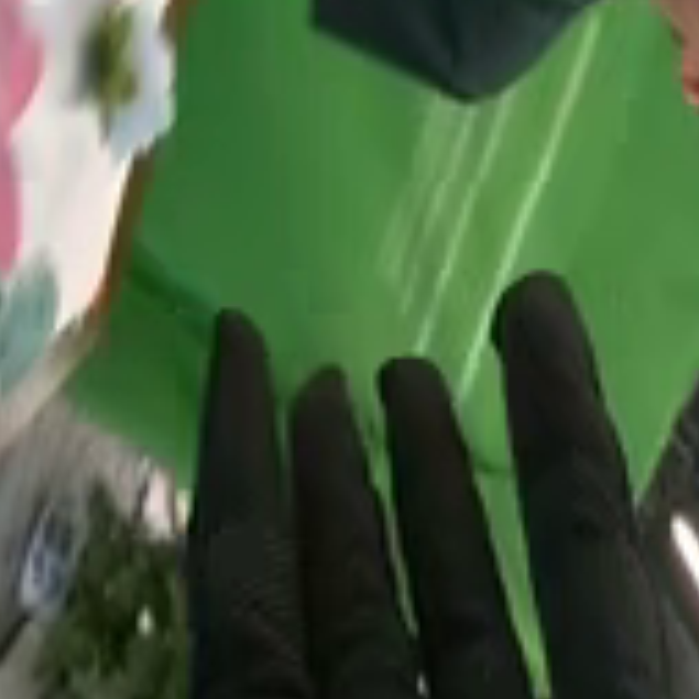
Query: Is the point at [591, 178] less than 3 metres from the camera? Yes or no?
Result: yes
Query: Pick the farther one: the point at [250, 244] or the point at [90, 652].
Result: the point at [90, 652]
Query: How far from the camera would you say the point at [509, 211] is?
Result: roughly 1.43 metres
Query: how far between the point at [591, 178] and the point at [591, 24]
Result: roughly 0.19 metres
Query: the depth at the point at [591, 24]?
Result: roughly 1.39 metres
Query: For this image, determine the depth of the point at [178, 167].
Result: roughly 1.43 metres
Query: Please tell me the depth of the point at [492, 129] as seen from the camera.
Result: roughly 1.41 metres
